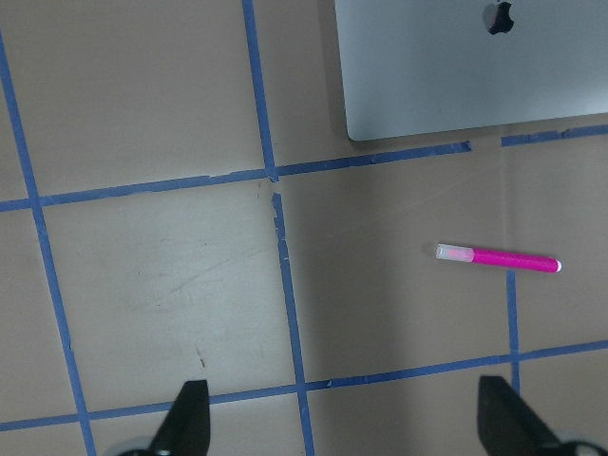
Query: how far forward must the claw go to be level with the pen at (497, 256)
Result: 30.5 centimeters
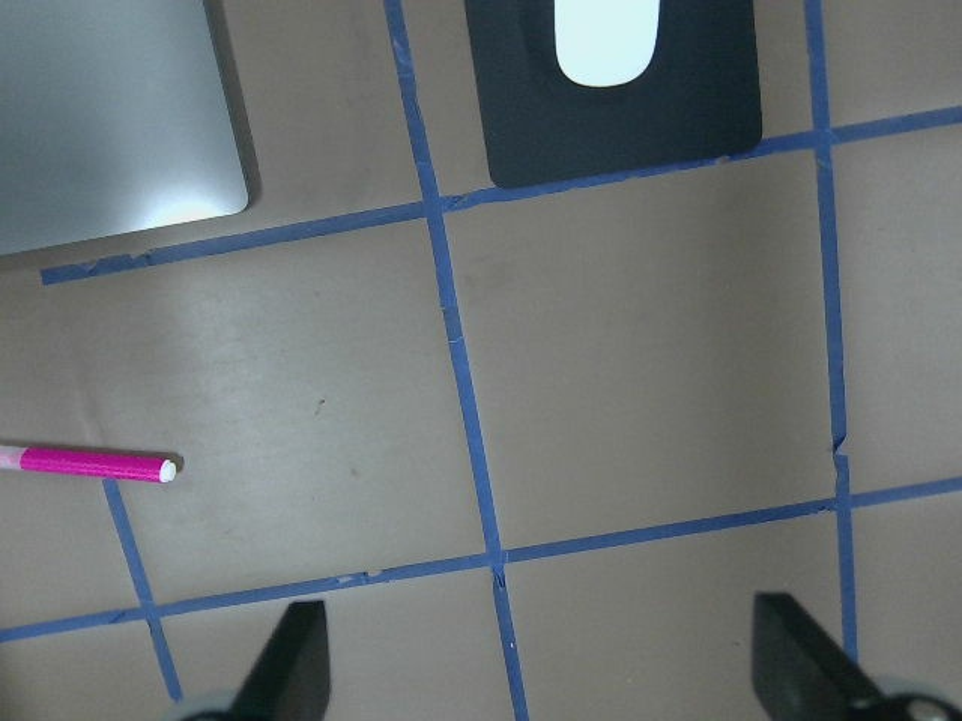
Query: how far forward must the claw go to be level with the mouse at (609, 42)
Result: 25.9 centimeters
